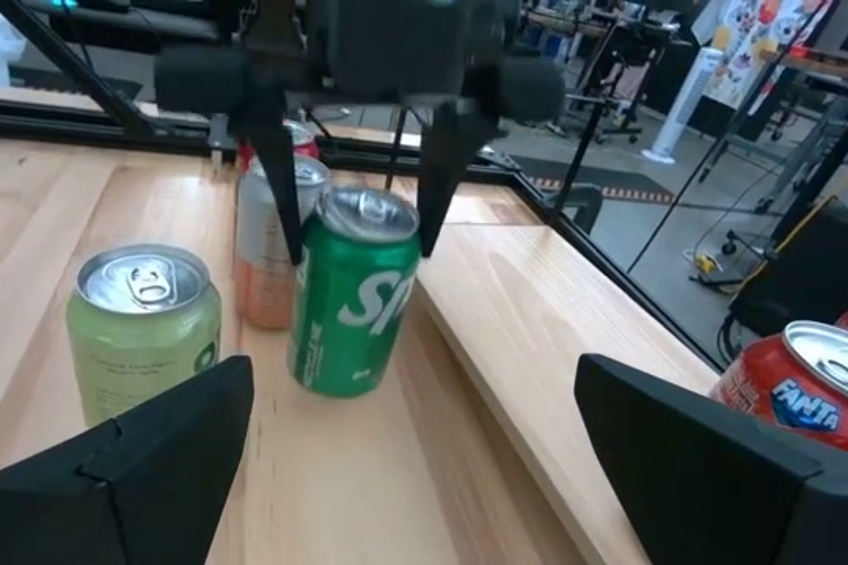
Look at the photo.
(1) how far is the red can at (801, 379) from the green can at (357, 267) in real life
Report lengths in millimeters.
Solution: About 183 mm.
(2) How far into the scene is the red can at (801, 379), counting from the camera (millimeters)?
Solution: About 172 mm.
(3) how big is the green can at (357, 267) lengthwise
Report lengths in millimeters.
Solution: About 128 mm.
